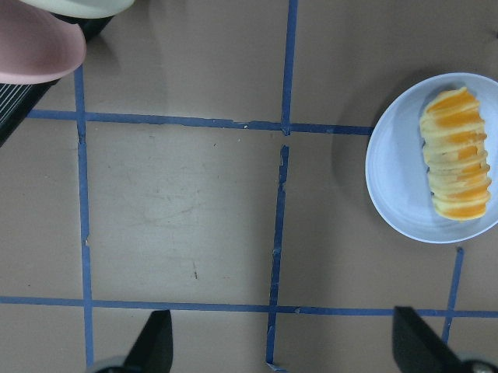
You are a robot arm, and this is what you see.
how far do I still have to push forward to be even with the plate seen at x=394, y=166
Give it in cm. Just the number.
28.9
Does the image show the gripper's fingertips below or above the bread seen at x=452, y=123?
Below.
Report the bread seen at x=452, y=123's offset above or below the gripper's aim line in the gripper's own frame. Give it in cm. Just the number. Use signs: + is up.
10.0
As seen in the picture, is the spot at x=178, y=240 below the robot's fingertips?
No.
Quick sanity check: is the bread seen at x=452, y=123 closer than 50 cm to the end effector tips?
Yes.
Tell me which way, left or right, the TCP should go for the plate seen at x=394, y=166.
right
